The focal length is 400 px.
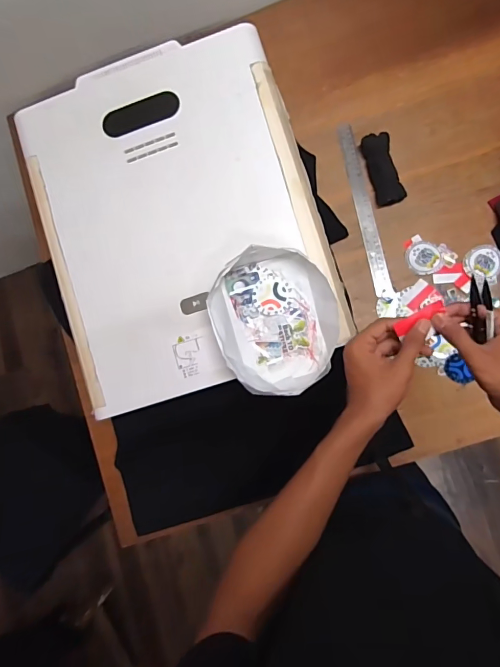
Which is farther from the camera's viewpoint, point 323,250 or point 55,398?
point 55,398

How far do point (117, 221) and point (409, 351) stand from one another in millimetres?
451

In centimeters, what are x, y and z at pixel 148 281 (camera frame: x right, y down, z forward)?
(-15.0, -7.8, 59.3)

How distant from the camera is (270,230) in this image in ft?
1.903

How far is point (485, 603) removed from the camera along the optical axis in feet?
1.501

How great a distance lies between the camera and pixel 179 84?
604mm

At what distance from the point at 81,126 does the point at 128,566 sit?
4.786ft

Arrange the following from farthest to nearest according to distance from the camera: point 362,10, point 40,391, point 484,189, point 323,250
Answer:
point 40,391 > point 362,10 > point 484,189 > point 323,250

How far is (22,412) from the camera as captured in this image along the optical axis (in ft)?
3.761

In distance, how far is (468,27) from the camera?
74.4cm

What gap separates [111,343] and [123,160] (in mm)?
280

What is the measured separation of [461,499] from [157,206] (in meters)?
1.403

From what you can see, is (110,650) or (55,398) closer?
(110,650)

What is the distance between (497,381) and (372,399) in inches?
5.36

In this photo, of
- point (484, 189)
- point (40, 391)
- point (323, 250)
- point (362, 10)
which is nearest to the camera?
point (323, 250)

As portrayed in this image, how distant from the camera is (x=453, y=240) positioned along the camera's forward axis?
2.347 feet

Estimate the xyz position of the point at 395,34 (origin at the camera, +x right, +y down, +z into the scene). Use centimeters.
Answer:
(27.9, -57.4, 76.9)

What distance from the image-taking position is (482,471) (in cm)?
137.0

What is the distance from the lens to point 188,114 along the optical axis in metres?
0.602

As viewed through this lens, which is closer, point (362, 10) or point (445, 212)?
point (445, 212)

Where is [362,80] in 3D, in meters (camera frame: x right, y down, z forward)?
(0.212, -0.474, 0.752)

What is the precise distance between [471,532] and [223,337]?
134.4cm

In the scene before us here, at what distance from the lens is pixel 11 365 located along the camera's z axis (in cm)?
168.5
